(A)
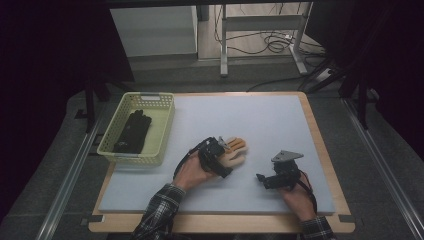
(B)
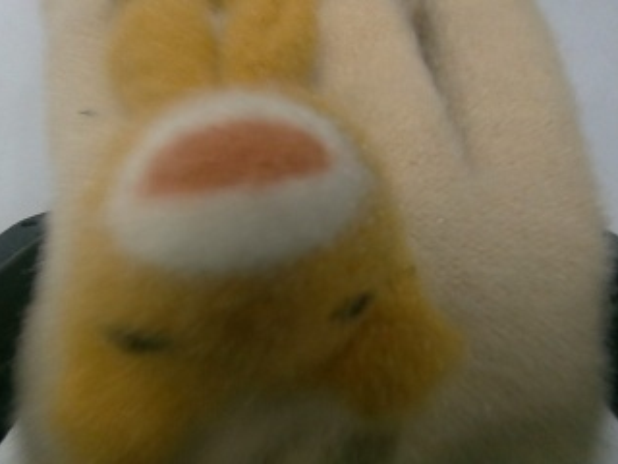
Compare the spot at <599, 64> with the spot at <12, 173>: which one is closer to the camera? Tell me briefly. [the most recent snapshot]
The spot at <12, 173>, I think.
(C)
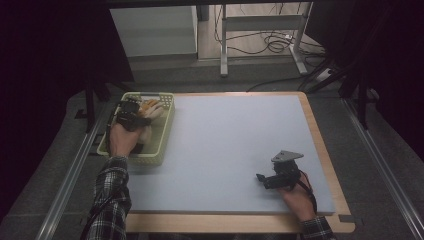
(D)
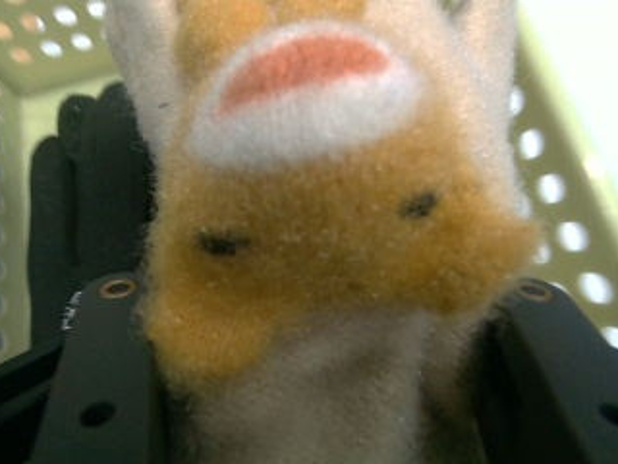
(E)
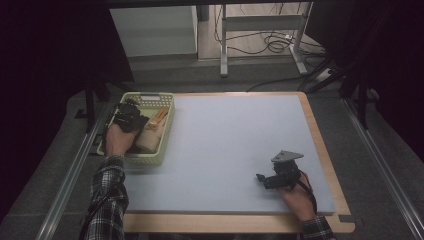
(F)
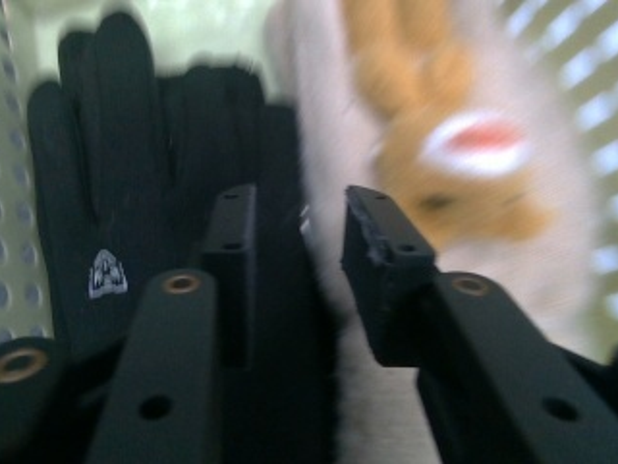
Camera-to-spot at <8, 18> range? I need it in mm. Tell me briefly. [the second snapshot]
Roughly 110 mm.
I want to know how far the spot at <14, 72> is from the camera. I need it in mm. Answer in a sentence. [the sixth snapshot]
The depth is 159 mm.
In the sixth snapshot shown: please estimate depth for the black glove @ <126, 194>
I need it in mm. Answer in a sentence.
The camera is 152 mm from the black glove @ <126, 194>.
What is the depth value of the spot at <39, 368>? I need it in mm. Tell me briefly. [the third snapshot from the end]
Close to 70 mm.
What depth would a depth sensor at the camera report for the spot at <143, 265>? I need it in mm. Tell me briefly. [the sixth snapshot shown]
Roughly 147 mm from the viewpoint.
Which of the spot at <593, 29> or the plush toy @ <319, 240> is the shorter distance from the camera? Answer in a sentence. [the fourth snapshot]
I'd say the plush toy @ <319, 240>.
